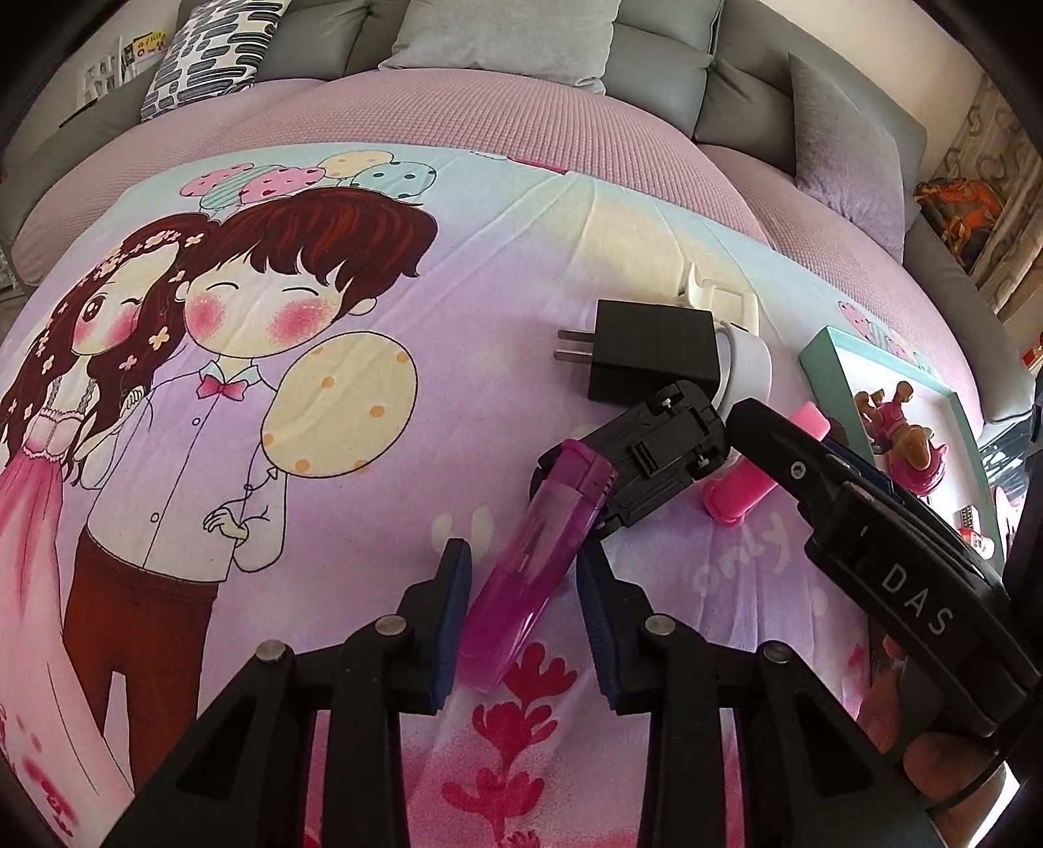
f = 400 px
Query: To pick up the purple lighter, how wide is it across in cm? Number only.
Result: 1.8
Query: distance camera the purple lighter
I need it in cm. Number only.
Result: 11.1
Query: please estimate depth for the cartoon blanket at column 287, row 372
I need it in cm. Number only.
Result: 14.0
